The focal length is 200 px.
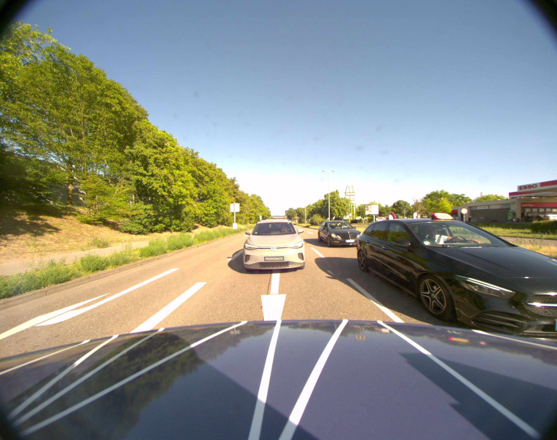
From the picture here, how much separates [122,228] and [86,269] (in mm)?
9918

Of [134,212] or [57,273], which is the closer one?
[57,273]

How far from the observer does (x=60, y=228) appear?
36.4 feet

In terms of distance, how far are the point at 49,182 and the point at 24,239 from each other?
349 centimetres

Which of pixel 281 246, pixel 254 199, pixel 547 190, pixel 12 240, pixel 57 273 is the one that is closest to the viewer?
pixel 281 246

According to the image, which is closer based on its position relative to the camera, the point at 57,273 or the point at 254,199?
the point at 57,273

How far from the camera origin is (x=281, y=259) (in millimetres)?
5301

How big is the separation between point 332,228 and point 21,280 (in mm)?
13786

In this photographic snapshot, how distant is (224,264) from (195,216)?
16.0m

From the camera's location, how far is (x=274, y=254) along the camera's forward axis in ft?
17.6

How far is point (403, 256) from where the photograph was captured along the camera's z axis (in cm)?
357

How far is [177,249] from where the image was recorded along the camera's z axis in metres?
10.3

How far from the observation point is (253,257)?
5.44m

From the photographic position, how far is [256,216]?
76.5 m

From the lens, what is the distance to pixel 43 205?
433 inches

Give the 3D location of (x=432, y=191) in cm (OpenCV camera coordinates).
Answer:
(5346, -1083, 6818)

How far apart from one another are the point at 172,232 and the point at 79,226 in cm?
719

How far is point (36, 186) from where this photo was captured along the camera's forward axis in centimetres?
995

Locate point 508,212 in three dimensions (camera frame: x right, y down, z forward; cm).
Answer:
(4065, -178, 3471)

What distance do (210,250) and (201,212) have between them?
11.7m

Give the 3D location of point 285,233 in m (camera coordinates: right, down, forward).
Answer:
(0.21, 0.39, 6.71)

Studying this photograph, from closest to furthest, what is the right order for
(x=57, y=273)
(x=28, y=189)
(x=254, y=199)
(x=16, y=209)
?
1. (x=57, y=273)
2. (x=28, y=189)
3. (x=16, y=209)
4. (x=254, y=199)

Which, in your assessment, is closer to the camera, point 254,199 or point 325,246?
point 325,246
